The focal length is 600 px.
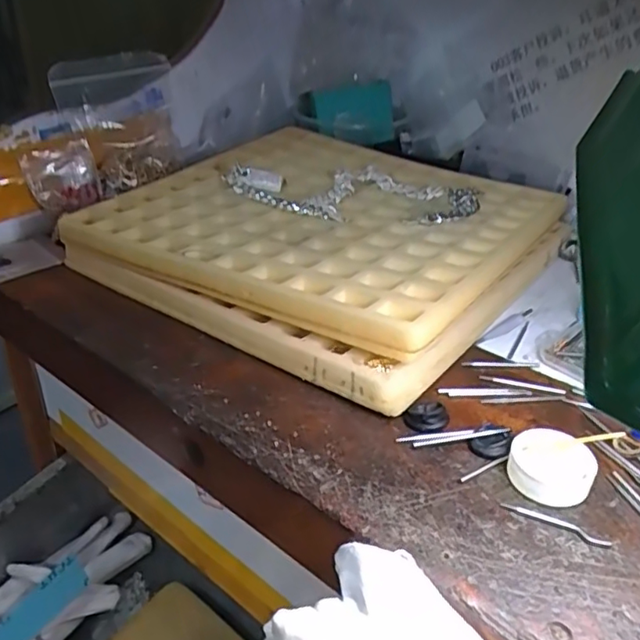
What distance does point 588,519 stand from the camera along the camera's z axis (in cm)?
22.8

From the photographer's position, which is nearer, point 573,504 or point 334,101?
point 573,504

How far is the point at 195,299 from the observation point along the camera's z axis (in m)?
0.332

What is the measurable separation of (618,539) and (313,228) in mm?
239

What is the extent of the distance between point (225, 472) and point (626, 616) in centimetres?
16.3

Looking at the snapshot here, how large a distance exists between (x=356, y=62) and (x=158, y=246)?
0.289 meters

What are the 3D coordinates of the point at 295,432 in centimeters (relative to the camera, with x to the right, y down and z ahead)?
(-1.1, 5.0, 26.4)

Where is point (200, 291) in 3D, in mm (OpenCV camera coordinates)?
(-66, -16, 328)

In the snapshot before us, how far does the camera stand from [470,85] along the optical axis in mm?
540

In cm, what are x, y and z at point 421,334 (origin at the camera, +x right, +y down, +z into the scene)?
(4.6, 0.7, 26.9)

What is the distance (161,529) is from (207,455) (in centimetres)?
14.8

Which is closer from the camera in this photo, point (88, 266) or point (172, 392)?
point (172, 392)

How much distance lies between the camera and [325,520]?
22.9 cm

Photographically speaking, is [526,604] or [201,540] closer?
[526,604]

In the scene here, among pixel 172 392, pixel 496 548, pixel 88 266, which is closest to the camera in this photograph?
pixel 496 548

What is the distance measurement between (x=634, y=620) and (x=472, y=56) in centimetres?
47.9

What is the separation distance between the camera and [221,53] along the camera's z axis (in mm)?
515

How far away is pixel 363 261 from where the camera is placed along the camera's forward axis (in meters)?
0.332

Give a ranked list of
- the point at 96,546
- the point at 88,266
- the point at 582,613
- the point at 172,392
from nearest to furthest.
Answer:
1. the point at 582,613
2. the point at 172,392
3. the point at 88,266
4. the point at 96,546

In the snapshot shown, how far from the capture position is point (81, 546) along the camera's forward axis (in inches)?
19.45

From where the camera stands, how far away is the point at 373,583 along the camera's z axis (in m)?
0.206

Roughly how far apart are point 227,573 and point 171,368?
14.6 cm

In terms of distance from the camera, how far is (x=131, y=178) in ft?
1.447
